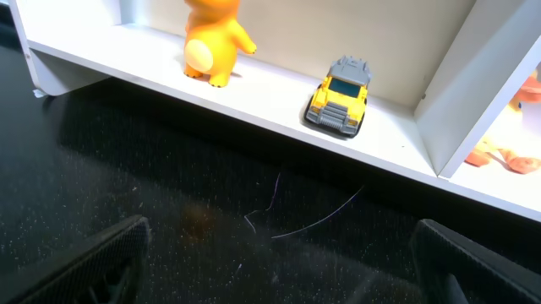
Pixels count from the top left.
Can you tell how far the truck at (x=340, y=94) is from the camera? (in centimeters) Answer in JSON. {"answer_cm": 29.6}
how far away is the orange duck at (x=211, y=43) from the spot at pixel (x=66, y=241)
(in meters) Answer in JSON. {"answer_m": 0.247}
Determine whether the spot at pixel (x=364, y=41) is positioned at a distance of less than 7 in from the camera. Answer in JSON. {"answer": false}
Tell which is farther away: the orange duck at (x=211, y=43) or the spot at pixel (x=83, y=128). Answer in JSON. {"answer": "spot at pixel (x=83, y=128)"}
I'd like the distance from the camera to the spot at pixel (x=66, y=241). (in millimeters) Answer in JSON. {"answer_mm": 240}
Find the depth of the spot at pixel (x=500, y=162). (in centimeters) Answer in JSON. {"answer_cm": 32.6}
